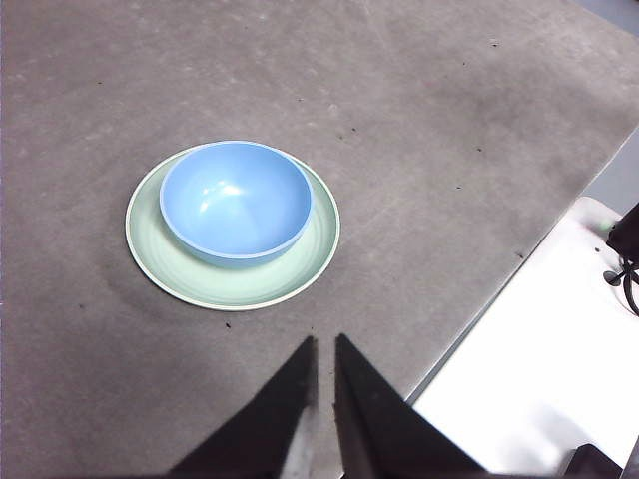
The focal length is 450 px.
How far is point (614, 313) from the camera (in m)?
0.472
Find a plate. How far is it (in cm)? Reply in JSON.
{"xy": [311, 259], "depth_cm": 43.5}
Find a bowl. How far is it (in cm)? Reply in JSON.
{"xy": [237, 200], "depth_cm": 46.7}
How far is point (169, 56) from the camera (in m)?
0.594
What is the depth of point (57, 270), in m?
0.404
